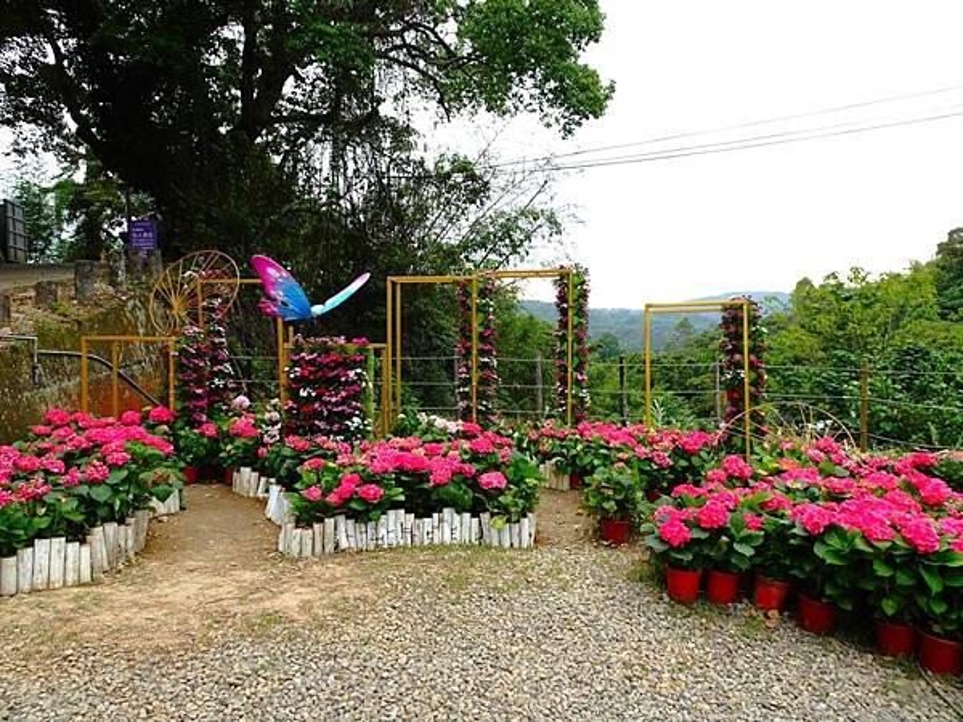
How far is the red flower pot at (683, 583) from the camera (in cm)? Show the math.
Opposite edges: (683, 568), (683, 604)
True size ≈ 16.1 cm
Size in the image = 604 - 568 = 36 px
Focal length ≈ 680 px
Distance = focal length × true size / size in the image = 680 × 16.1 / 36 = 304.1 cm
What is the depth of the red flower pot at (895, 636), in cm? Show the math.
Opposite edges: (875, 636), (916, 636)
True size ≈ 16.0 cm
Size in the image = 916 - 875 = 41 px
Distance = focal length × true size / size in the image = 680 × 16.0 / 41 = 265.4 cm
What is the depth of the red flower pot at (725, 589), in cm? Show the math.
Opposite edges: (723, 571), (723, 605)
True size ≈ 15.2 cm
Size in the image = 605 - 571 = 34 px
Distance = focal length × true size / size in the image = 680 × 15.2 / 34 = 304.0 cm
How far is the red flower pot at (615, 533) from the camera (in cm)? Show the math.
Opposite edges: (600, 531), (630, 531)
True size ≈ 17.8 cm
Size in the image = 630 - 600 = 30 px
Distance = focal length × true size / size in the image = 680 × 17.8 / 30 = 403.5 cm
